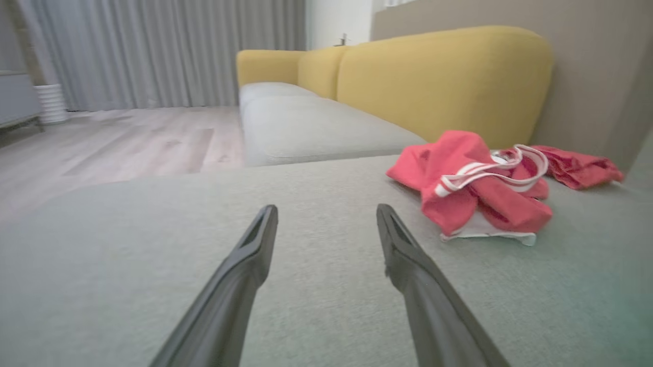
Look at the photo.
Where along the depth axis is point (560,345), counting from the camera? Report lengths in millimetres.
184 millimetres

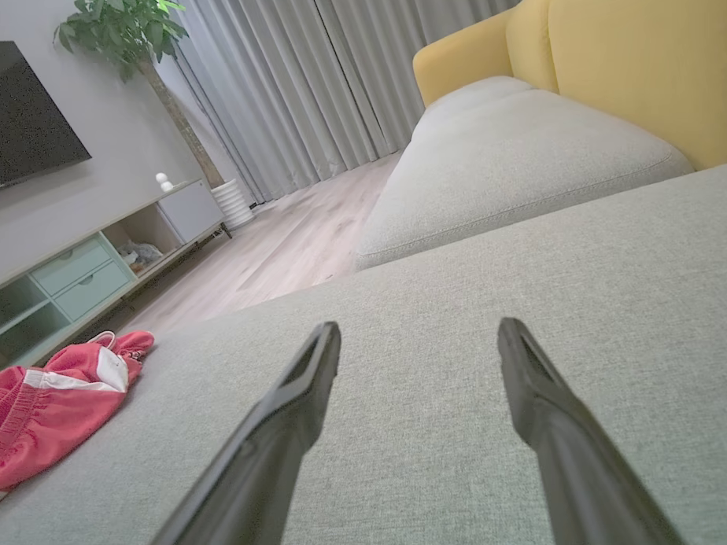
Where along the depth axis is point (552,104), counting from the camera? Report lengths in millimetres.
989 millimetres

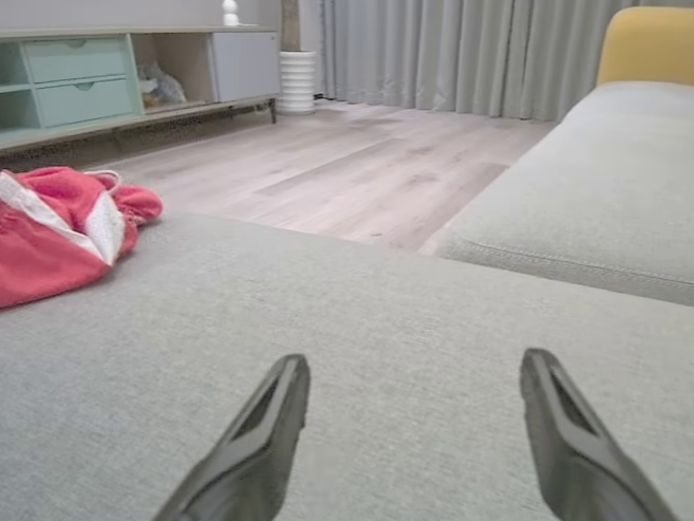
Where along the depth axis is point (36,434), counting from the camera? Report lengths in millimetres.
264 millimetres

